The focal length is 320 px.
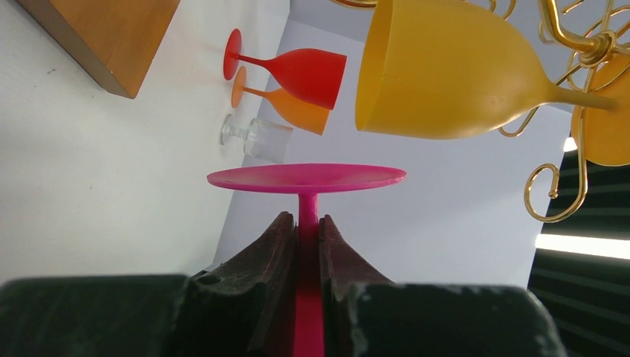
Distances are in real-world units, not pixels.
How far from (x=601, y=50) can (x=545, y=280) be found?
2146 millimetres

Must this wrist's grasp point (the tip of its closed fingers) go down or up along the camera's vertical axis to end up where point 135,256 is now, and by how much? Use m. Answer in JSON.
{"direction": "down", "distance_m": 0.061}

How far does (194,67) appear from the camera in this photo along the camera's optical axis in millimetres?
355

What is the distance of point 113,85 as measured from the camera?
203 millimetres

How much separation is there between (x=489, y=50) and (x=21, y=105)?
0.238 meters

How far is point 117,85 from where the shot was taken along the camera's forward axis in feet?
0.667

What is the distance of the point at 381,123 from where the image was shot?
180mm

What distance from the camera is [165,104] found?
12.29 inches

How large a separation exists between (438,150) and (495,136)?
0.605ft

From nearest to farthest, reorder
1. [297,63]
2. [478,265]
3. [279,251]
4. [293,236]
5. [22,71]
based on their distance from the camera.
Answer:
[279,251] < [293,236] < [22,71] < [297,63] < [478,265]

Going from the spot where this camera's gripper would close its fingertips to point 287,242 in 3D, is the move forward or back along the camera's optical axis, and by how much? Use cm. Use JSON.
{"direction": "back", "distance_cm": 4.1}

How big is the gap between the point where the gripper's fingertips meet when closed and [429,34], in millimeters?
106

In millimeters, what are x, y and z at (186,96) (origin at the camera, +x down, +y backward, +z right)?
(-96, -359, -148)

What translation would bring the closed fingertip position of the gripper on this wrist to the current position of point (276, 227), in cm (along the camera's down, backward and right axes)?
(0.1, 2.8, -1.1)

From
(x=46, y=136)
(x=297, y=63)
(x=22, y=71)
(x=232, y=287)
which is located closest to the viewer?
(x=232, y=287)

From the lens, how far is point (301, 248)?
0.119 meters

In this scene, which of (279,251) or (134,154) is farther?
(134,154)

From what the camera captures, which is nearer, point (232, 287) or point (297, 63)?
point (232, 287)

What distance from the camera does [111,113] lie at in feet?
0.759

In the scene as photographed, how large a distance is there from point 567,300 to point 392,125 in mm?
2133

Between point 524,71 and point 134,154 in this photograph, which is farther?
point 134,154

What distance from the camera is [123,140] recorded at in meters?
0.257

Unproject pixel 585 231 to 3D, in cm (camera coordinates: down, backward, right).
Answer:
(26.6, -172.1, 143.5)

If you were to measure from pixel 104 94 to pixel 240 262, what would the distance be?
198mm

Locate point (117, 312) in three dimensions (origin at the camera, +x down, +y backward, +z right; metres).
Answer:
(0.013, -0.032, -0.020)

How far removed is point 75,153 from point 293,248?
17.7 cm

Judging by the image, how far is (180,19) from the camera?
0.293 meters
